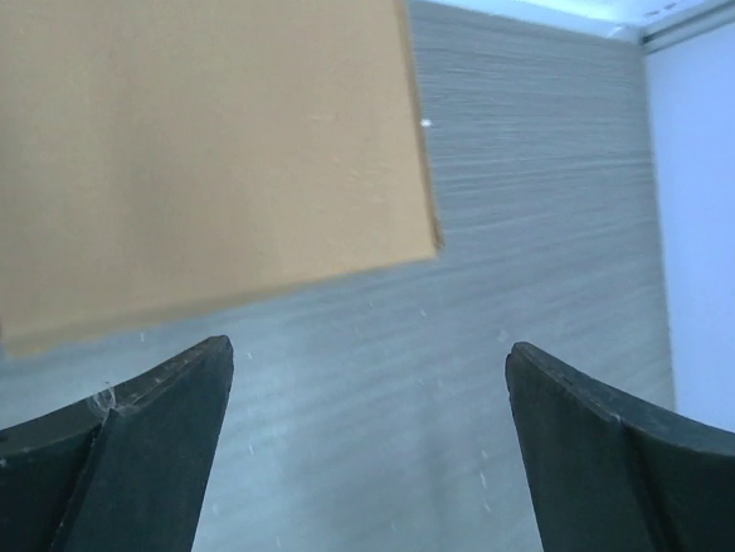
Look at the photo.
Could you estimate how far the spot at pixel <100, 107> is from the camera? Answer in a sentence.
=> The camera sees the spot at pixel <100, 107> at a depth of 23.1 cm.
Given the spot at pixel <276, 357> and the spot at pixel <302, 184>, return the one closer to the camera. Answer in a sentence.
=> The nearer to the camera, of the spot at pixel <276, 357> and the spot at pixel <302, 184>, is the spot at pixel <302, 184>.
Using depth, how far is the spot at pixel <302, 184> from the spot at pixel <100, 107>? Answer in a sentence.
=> The real-world distance between the spot at pixel <302, 184> and the spot at pixel <100, 107> is approximately 10.8 cm.
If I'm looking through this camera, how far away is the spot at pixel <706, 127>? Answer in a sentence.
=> The depth at the spot at pixel <706, 127> is 62.1 cm.
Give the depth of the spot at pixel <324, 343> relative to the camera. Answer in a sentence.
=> Looking through the camera, the spot at pixel <324, 343> is about 36.2 cm away.
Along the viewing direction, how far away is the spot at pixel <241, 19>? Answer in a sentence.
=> The distance from the camera to the spot at pixel <241, 19> is 27.0 cm.
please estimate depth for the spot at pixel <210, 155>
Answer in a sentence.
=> Seen from the camera, the spot at pixel <210, 155> lies at a depth of 25.9 cm.
